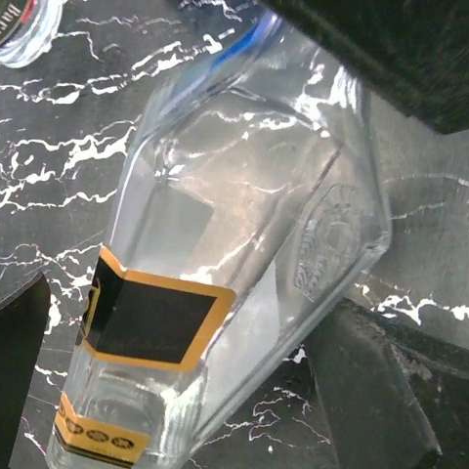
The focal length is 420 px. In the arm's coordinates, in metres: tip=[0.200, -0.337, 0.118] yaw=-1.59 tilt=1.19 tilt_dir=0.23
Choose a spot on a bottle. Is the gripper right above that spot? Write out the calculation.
Bottle: at (246, 134)
Where the gripper would land: (269, 308)
Gap right in the image: about 0.047 m (as if seen from straight overhead; perspective puts the point's pixel left of the landing spot)
Gap up in the image: about 0.027 m
Image right, in the arm's axes = (cos(yaw), sin(yaw)) = (cos(-1.59), sin(-1.59)) = (-0.019, -1.000)
Image up, in the arm's axes = (-sin(yaw), cos(yaw)) = (1.000, -0.019)
Move = gap right * image right + gap up * image up = 0.047 * (-0.019, -1.000) + 0.027 * (1.000, -0.019) = (0.026, -0.048) m
Goal = tip + move = (0.200, -0.337) + (0.026, -0.048) = (0.226, -0.385) m
Length of the move = sqrt(0.026^2 + (-0.048)^2) = 0.055 m
Lined up (within 0.02 m)? 0.055 >= 0.02, so no
